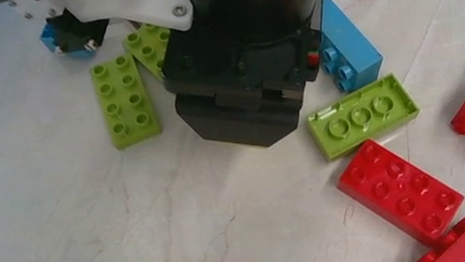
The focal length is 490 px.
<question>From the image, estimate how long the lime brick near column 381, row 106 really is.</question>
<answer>2.5 in.</answer>
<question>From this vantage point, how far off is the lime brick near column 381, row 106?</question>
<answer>12.1 in.</answer>
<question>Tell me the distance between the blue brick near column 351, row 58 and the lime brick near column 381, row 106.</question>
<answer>1.5 in.</answer>
